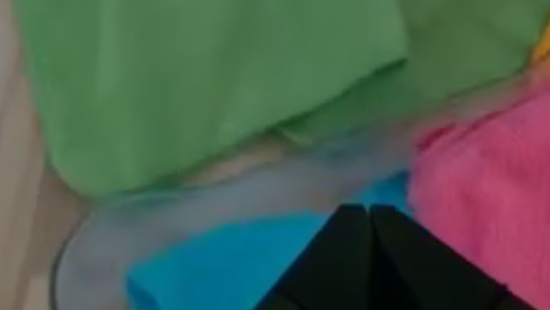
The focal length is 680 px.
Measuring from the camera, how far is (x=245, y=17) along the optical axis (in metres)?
0.350

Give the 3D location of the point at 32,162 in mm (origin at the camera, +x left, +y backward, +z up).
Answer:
(113, -326, -3)

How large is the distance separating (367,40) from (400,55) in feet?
0.060

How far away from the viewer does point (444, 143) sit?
0.276 m

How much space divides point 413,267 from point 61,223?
0.861ft

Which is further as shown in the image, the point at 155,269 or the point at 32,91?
the point at 32,91

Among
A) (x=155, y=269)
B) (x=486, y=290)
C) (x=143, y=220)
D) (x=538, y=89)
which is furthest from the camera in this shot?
(x=143, y=220)

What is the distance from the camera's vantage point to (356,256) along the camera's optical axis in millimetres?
84

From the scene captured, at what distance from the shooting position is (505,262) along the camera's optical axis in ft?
0.877

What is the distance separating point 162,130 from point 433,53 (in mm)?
150

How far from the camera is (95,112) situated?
0.326m

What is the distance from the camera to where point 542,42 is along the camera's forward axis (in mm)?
369

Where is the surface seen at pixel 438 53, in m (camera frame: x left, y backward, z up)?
(-0.089, -0.361, 0.055)

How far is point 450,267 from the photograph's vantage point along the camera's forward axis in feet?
0.262

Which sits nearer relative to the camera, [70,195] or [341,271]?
[341,271]

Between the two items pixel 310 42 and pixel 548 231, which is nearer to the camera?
pixel 548 231

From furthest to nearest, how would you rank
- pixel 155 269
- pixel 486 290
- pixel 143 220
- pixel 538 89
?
1. pixel 143 220
2. pixel 538 89
3. pixel 155 269
4. pixel 486 290

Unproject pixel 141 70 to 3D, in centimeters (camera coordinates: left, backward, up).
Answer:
(6.6, -33.8, 4.2)

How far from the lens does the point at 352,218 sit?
9.8 centimetres

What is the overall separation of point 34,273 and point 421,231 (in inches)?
9.97

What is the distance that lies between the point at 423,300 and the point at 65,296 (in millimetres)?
260

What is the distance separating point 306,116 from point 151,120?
0.076 m

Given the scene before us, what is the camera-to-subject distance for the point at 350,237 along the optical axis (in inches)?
3.57
